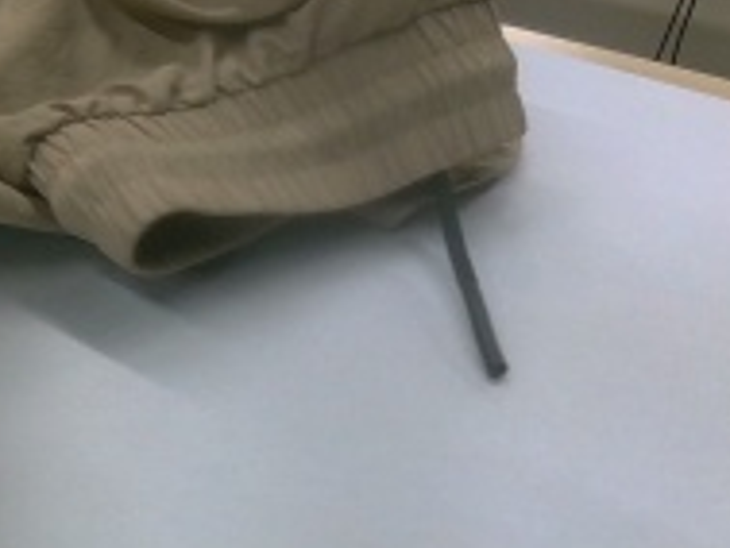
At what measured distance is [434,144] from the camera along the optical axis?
28.0 cm

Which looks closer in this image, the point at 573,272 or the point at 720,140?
the point at 573,272

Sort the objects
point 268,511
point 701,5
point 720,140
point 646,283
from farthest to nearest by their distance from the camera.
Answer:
1. point 701,5
2. point 720,140
3. point 646,283
4. point 268,511

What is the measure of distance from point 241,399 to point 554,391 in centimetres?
8.0

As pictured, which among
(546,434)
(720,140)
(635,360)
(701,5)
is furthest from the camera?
(701,5)

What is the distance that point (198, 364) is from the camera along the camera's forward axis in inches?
8.57

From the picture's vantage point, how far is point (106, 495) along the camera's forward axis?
0.581 ft

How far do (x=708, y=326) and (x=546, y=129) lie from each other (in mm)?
142

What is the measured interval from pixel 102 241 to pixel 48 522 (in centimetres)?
8.1

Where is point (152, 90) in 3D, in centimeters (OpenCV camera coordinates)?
(-6.3, -5.5, 24.6)

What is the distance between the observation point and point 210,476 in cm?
18.5

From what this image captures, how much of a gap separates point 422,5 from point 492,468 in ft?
0.497

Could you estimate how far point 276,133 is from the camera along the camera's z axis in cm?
25.6

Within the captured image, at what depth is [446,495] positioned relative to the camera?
0.616 feet

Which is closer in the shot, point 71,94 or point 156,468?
point 156,468

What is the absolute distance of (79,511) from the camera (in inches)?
6.79

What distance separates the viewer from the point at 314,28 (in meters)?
0.259

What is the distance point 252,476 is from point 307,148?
0.367 ft

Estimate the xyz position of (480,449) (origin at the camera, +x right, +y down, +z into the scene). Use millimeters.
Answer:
(27, 42, 201)

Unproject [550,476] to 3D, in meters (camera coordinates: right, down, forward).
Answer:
(0.042, 0.046, 0.195)

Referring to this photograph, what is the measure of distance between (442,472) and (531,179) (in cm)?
16.3

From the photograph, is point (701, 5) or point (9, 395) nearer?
point (9, 395)

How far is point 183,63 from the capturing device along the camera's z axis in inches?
10.19
